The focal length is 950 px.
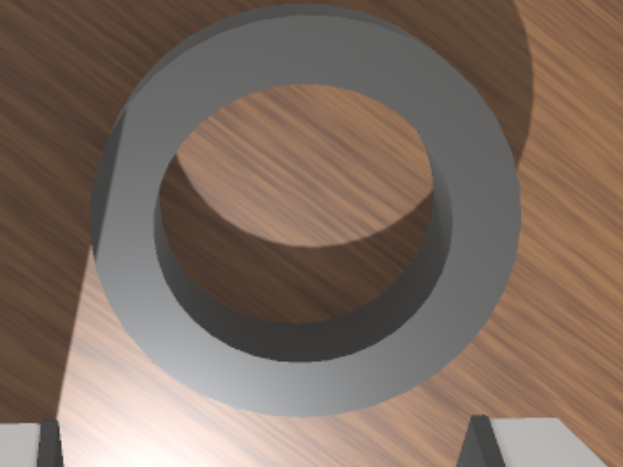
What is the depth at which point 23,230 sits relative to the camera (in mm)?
266

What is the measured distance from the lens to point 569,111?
267mm

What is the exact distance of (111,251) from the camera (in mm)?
245

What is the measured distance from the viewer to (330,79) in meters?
0.234
